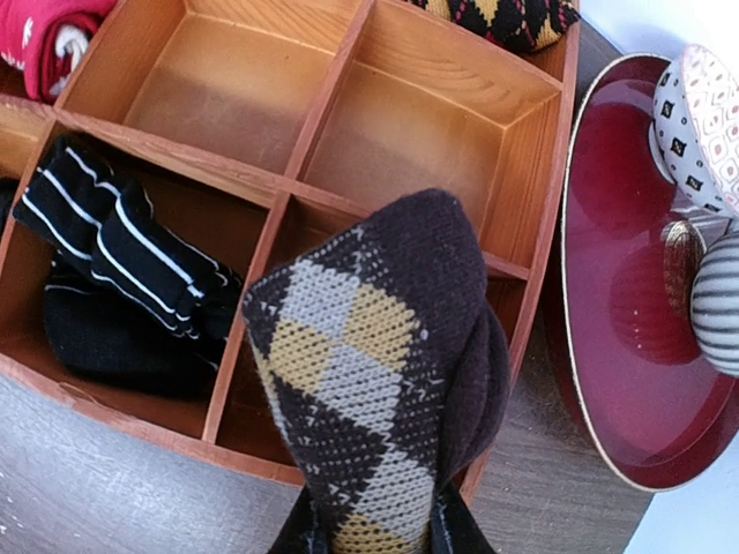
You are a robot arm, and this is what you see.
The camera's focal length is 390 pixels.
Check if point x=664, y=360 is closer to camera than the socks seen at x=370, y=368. no
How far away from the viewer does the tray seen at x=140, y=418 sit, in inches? 3.9 in
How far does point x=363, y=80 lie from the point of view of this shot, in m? 0.165 m
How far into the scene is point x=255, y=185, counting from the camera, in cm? 11.5 cm
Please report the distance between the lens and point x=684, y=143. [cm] 16.2 cm
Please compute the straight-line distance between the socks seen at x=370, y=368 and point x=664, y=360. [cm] 24.5 cm
